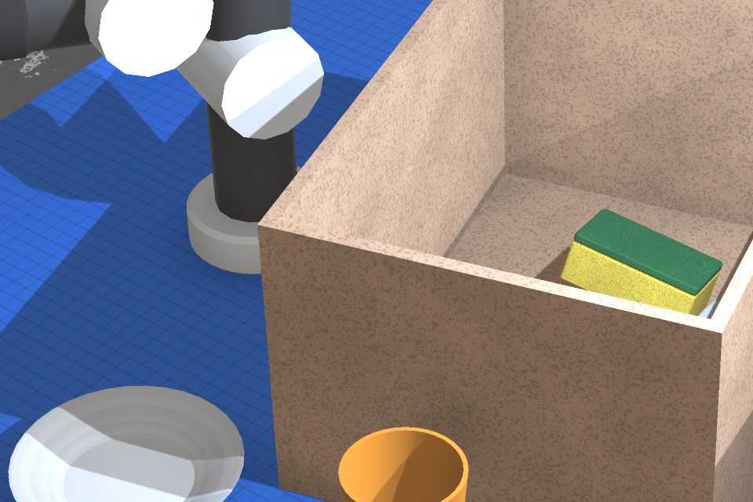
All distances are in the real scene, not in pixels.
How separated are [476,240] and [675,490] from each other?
1.323 feet

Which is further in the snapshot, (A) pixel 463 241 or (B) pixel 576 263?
(A) pixel 463 241

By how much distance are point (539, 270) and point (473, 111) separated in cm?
12.7

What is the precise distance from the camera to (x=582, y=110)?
1.93 metres

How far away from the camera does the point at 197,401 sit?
1766 mm

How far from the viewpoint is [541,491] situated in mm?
1622

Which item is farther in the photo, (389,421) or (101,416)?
(101,416)

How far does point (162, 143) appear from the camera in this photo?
2055 mm

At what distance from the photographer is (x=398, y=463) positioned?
5.257ft

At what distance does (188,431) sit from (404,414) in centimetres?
19.3

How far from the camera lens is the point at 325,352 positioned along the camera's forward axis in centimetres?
163.0

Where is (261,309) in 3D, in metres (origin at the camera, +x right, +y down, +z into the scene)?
(-0.084, 0.043, 1.878)

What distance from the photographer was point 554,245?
192.1 centimetres

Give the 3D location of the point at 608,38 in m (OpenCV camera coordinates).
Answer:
(0.170, -0.157, 1.885)

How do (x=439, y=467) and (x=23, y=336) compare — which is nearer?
(x=439, y=467)

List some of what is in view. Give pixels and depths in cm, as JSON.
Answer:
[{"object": "sponge", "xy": [639, 265], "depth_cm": 178.1}]

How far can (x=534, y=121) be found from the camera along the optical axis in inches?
77.07

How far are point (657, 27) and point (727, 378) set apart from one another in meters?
0.41
